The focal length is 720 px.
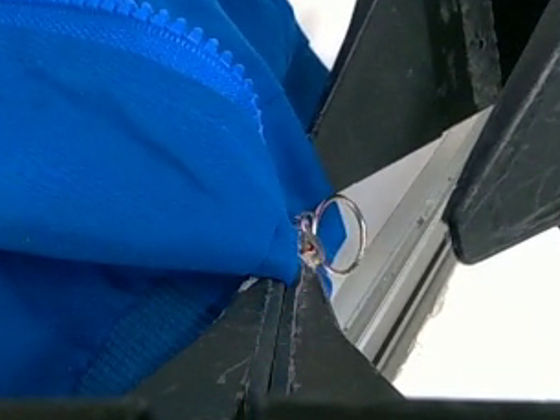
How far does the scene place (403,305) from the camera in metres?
0.300

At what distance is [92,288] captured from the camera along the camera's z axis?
0.158m

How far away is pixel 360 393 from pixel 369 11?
125 mm

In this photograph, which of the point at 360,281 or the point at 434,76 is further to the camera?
the point at 360,281

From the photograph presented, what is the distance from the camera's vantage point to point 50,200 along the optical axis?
13.6 centimetres

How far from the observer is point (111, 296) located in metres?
0.157

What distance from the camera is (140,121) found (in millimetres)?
138

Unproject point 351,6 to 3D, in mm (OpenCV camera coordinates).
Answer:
(35, -100, 352)

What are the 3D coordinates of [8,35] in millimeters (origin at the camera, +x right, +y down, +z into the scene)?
(-52, -34, 141)

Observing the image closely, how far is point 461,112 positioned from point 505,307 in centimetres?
14.9

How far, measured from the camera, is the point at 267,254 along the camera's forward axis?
0.136 m

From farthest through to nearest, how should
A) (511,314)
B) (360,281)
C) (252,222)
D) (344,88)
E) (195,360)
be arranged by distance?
(511,314)
(360,281)
(344,88)
(252,222)
(195,360)

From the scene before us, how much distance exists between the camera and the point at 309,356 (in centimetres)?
9.7

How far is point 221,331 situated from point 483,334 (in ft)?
0.763

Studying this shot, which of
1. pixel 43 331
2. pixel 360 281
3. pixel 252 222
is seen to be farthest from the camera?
pixel 360 281

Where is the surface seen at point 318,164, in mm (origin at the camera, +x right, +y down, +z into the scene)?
(10, -11, 181)

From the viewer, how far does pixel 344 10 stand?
348 millimetres

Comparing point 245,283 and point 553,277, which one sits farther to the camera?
point 553,277

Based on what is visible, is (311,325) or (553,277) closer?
(311,325)

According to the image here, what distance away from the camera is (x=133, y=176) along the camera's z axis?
13.8 cm

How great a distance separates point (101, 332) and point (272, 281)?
45 millimetres

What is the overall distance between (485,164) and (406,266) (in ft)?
0.570

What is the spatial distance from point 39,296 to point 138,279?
23 millimetres
